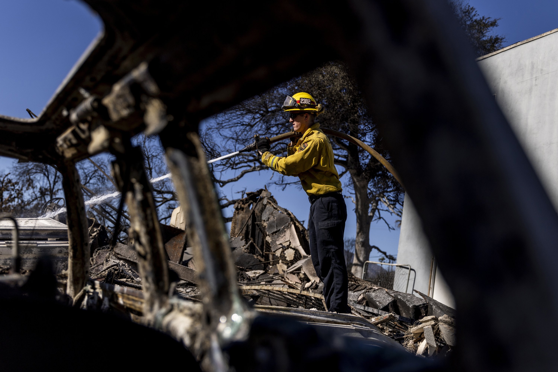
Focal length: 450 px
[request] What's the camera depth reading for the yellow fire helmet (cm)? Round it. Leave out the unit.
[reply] 384
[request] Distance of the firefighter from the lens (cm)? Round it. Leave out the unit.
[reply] 361
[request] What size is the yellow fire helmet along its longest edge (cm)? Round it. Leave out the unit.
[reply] 35
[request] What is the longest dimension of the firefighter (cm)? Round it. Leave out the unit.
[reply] 177
